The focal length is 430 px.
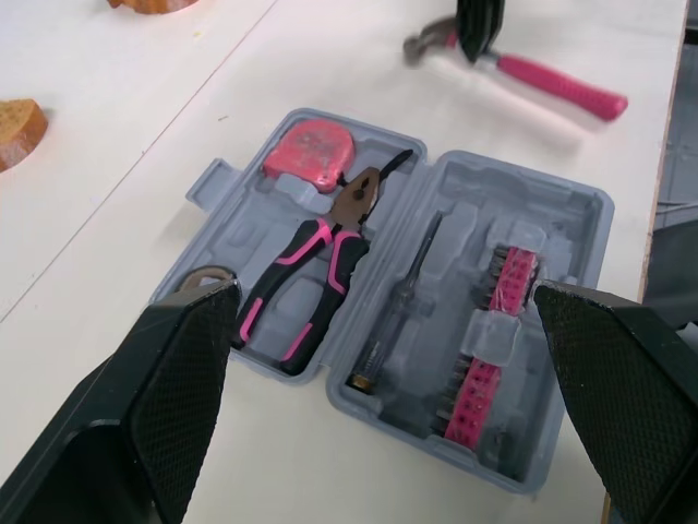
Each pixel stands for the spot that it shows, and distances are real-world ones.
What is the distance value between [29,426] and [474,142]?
0.366m

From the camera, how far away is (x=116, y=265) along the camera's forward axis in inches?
12.38

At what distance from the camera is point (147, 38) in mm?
458

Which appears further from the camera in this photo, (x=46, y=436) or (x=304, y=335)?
(x=304, y=335)

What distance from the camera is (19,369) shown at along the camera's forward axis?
0.282m

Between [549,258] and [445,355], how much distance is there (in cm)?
9.3

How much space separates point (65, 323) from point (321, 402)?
0.625ft

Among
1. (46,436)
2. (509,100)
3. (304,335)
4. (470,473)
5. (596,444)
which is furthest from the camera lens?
(509,100)

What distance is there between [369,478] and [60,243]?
11.37 inches

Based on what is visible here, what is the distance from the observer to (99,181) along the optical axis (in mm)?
360

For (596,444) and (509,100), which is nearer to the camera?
(596,444)

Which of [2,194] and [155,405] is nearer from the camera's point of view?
[155,405]

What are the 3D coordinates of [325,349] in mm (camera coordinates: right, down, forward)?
(-15, 53, 254)

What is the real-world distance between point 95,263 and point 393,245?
8.74 inches

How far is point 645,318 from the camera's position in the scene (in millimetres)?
73

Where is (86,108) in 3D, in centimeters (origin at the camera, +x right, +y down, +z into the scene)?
(-25.6, -14.7, 41.1)

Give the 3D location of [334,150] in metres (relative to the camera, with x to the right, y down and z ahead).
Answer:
(-0.012, -0.083, 0.323)

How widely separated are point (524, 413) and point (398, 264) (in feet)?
0.368

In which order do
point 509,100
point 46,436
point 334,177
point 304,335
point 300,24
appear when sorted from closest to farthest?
point 46,436 → point 304,335 → point 334,177 → point 509,100 → point 300,24

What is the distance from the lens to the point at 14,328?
298 mm

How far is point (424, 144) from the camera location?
320 mm

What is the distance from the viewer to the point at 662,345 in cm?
6.7

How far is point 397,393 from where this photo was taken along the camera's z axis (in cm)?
24.5
